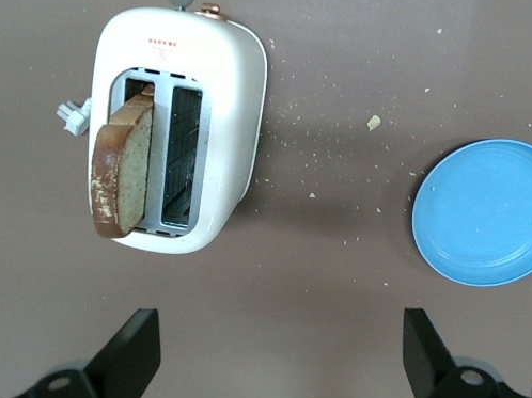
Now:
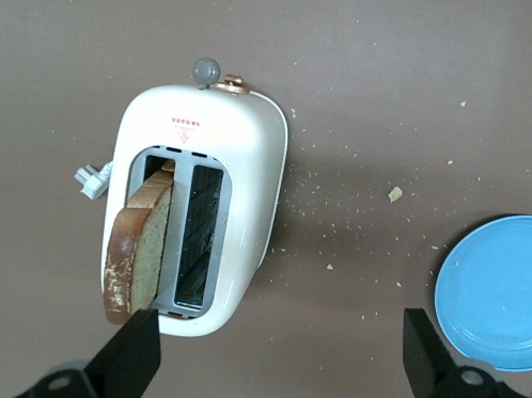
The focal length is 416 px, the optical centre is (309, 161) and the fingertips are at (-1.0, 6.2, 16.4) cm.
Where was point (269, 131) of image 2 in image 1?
[248, 56]
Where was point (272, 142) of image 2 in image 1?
[252, 67]
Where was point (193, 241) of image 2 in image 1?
[178, 168]
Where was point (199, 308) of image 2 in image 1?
[185, 227]
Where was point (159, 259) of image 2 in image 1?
[144, 180]
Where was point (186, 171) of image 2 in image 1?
[166, 92]
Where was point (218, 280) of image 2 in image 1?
[202, 198]
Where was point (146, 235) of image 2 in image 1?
[129, 151]
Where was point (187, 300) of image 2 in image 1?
[174, 220]
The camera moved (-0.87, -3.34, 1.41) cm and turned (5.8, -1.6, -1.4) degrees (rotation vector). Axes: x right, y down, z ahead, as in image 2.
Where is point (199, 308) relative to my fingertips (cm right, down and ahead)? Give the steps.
In image 1: (185, 227)
Lens distortion: small
Without the rotation = (185, 227) rotated by (-5.8, 1.6, 1.4) degrees = (193, 267)
Shift in y = 267 - 308 = -41 px
Pixels from centre = 267 - 161 = 106 px
Depth = (focal length · move down - pixels from centre · move ahead) / shift = (416 · (-3.34) - 106 · 1.41) / (-41) = (-1389.44 - 149.46) / (-41) = -1538.9 / (-41) = 37.5 cm
Right of the camera ≈ -10.0 cm
Down from the camera ≈ 13.5 cm
From the fingertips = (right, down, depth) - fingertips = (-10.0, 13.5, 37.5) - (-1.0, 6.2, 16.4) = (-9.0, 7.3, 21.1) cm
Is that point where the fingertips would close? no
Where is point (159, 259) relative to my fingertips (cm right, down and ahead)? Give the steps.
In image 1: (144, 180)
Lens distortion: small
Without the rotation = (144, 180) rotated by (-5.8, 1.6, 1.4) degrees = (155, 218)
Shift in y = 218 - 259 = -41 px
Pixels from centre = 218 - 161 = 57 px
Depth = (focal length · move down - pixels from centre · move ahead) / shift = (416 · (-3.34) - 57 · 1.41) / (-41) = (-1389.44 - 80.37) / (-41) = -1469.81 / (-41) = 35.8 cm
Right of the camera ≈ -13.0 cm
Down from the camera ≈ 8.6 cm
From the fingertips = (right, down, depth) - fingertips = (-13.0, 8.6, 35.8) - (-1.0, 6.2, 16.4) = (-12.0, 2.4, 19.4) cm
Is that point where the fingertips would close? no
